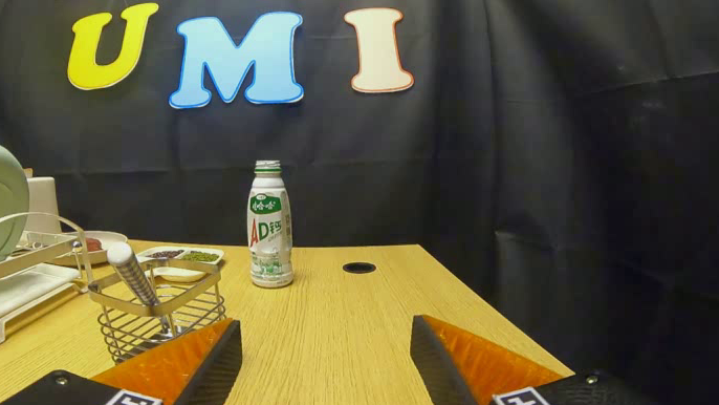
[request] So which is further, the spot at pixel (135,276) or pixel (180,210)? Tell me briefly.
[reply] Pixel (180,210) is more distant.
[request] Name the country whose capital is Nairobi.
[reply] Nairobi is the capital of Kenya.
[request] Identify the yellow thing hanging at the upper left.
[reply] A letter U
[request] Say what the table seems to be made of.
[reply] Light-coloured wood
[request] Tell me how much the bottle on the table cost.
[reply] I can't tell the bottle's price from the photo.
